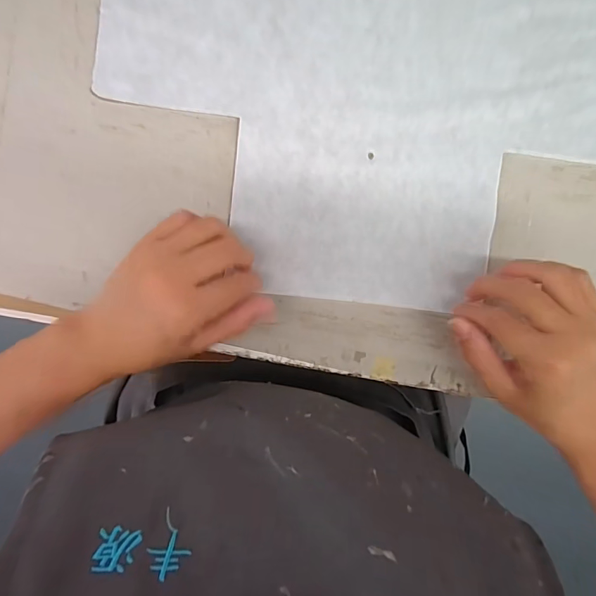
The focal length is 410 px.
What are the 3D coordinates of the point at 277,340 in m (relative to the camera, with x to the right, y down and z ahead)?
(-0.016, 0.033, 0.336)

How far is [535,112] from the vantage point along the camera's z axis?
0.983 feet

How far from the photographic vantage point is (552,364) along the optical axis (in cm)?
25.0

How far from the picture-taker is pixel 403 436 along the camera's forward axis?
28.3 cm

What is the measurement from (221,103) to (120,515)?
26.5 centimetres

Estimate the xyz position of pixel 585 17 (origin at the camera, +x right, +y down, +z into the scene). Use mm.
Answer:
(217, -212, 287)

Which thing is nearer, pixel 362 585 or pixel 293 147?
pixel 362 585

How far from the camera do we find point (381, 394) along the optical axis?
390 millimetres

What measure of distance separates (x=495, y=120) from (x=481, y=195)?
58mm

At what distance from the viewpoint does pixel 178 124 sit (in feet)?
0.986

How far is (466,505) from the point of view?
0.797 feet

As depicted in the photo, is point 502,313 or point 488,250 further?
point 488,250

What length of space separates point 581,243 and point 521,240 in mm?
51

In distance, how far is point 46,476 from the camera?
0.650ft

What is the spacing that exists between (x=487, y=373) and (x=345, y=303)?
0.370ft

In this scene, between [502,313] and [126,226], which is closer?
[502,313]

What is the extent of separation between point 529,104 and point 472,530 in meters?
0.293

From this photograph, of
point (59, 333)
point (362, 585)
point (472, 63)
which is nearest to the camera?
point (362, 585)

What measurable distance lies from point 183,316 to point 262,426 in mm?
79

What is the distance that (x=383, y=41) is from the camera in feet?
0.954

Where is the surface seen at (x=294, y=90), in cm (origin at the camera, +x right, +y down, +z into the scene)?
(-0.2, -15.8, 29.4)

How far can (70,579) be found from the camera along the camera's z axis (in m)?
0.169

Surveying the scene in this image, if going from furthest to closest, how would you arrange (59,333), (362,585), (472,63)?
(472,63), (59,333), (362,585)
